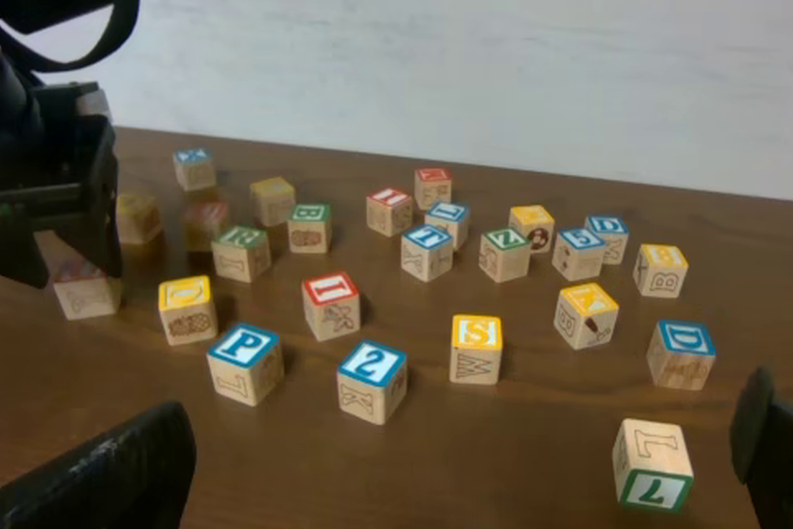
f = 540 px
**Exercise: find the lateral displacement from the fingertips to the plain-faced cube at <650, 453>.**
Right by 9.2 centimeters

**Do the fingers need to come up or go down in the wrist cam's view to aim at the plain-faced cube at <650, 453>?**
Down

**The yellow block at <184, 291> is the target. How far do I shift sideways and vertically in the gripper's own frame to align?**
Left by 17.8 centimeters, down by 9.3 centimeters

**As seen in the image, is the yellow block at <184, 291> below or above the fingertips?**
Above

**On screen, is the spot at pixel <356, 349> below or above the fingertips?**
Above

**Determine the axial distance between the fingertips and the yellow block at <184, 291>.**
~22.8 centimeters

